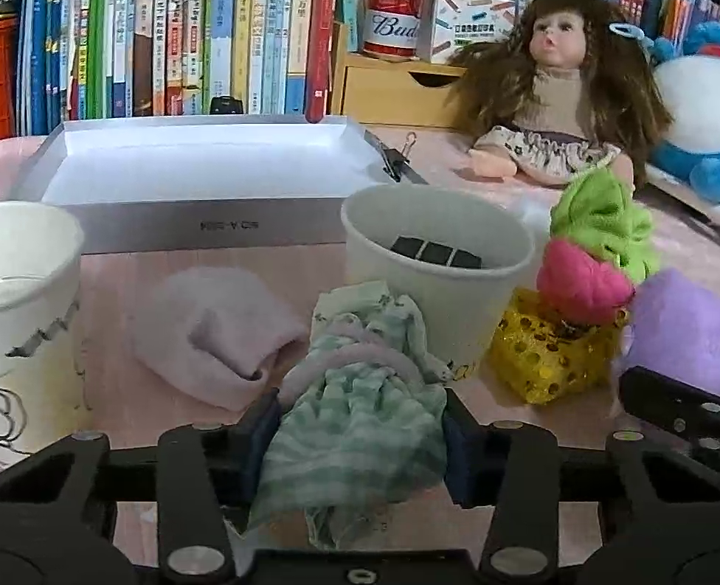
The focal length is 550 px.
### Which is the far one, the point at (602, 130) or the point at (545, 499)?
point at (602, 130)

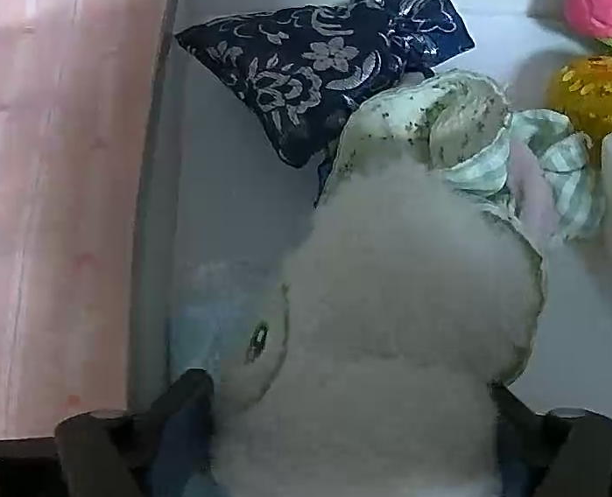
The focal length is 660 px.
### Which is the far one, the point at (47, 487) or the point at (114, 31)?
point at (114, 31)

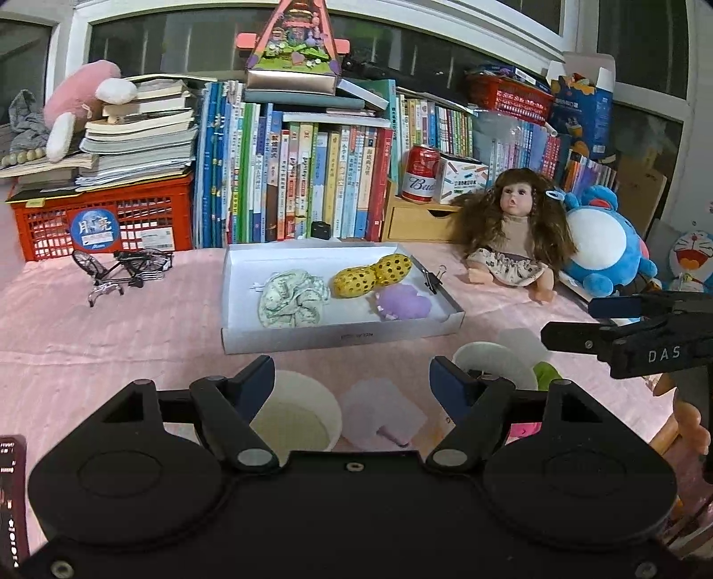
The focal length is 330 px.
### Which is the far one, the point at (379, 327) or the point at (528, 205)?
point at (528, 205)

